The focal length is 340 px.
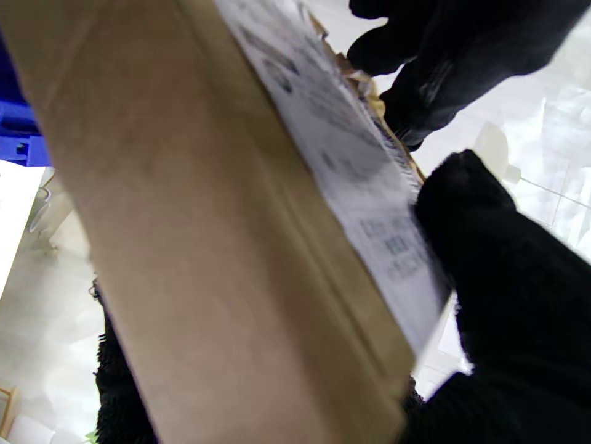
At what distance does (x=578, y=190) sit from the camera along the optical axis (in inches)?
21.53

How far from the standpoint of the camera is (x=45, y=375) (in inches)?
20.02

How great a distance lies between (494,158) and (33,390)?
80.5cm

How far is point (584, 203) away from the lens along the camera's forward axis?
54.4 centimetres

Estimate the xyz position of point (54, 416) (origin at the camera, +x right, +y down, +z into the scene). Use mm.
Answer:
(-344, 279, 500)

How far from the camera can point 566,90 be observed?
572 mm

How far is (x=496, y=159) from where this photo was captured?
0.558 metres

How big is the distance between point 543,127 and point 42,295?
87.0cm

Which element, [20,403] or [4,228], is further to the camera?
[20,403]

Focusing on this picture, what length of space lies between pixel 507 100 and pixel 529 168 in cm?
12.7

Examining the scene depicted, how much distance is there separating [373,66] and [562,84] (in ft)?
2.075

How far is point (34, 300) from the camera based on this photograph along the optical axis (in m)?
0.531

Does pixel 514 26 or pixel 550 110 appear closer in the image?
pixel 514 26

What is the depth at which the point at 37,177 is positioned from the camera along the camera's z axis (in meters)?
0.393

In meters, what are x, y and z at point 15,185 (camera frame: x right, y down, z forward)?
(-0.288, -0.038, 0.368)

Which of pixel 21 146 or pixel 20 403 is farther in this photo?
pixel 20 403

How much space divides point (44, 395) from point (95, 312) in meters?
0.125

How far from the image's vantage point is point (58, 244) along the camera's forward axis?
1.863 ft

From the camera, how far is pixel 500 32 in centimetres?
7.7

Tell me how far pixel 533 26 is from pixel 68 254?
656 millimetres

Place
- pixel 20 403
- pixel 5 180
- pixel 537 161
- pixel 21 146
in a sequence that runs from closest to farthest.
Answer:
pixel 21 146, pixel 5 180, pixel 20 403, pixel 537 161

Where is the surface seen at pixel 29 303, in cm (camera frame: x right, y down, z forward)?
(-39.5, 12.2, 52.7)

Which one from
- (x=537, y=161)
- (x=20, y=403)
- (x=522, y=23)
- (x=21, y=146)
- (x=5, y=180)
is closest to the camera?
(x=522, y=23)
